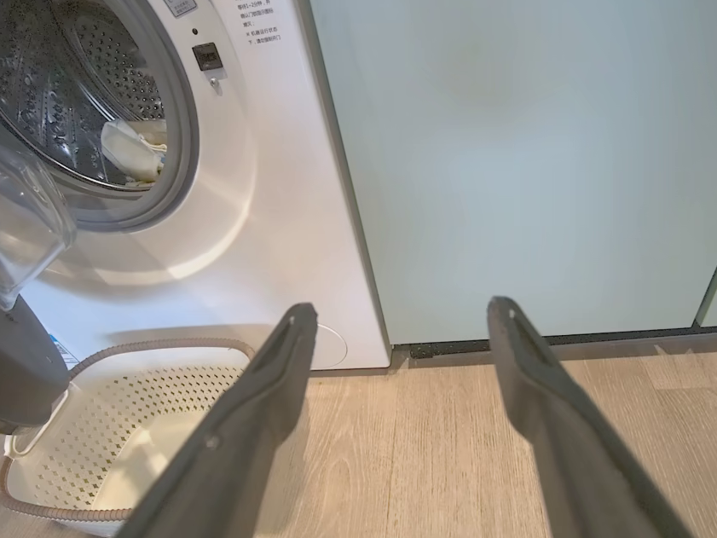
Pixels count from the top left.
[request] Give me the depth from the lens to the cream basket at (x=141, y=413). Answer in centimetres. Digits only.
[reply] 69.0
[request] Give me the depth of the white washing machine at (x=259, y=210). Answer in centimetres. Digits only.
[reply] 48.7
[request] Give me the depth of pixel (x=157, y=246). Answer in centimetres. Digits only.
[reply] 56.9
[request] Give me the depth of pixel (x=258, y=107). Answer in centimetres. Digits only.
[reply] 40.7
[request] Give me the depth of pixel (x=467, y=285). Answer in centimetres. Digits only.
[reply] 51.8
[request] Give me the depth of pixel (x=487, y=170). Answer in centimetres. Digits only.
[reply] 41.5
